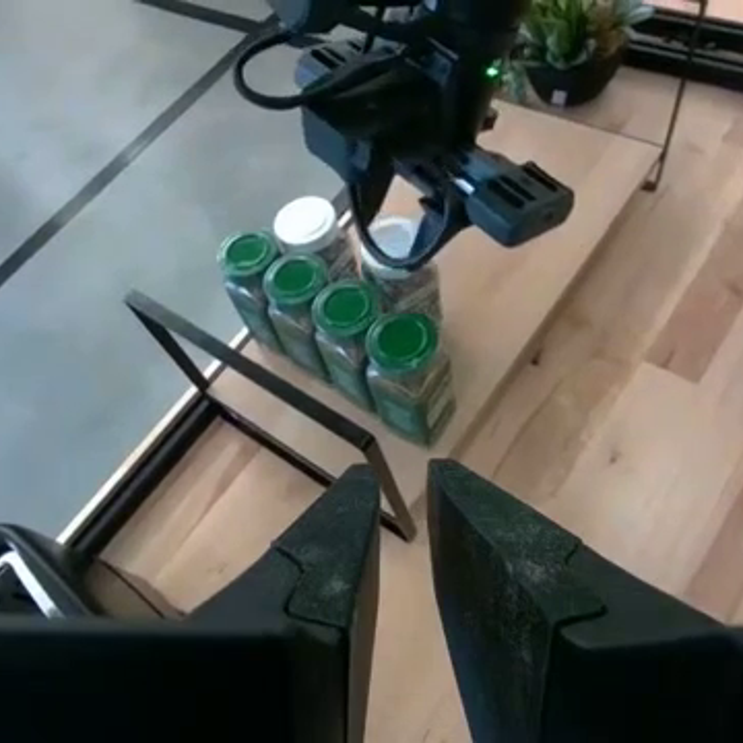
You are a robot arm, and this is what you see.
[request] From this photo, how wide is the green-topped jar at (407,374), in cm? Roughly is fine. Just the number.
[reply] 5
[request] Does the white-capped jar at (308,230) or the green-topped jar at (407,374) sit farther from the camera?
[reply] white-capped jar
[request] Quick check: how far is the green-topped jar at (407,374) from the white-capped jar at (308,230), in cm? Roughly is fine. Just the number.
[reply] 14
